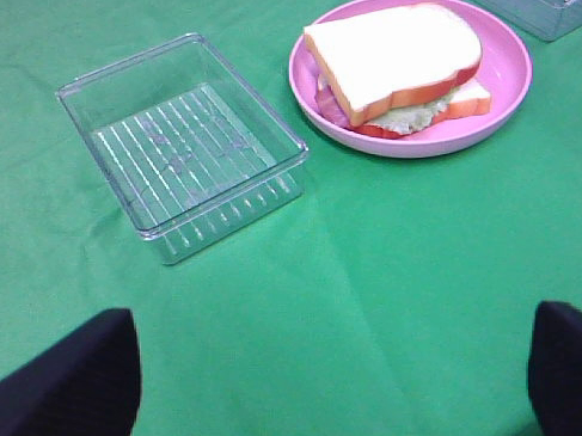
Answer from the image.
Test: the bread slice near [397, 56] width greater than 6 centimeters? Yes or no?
Yes.

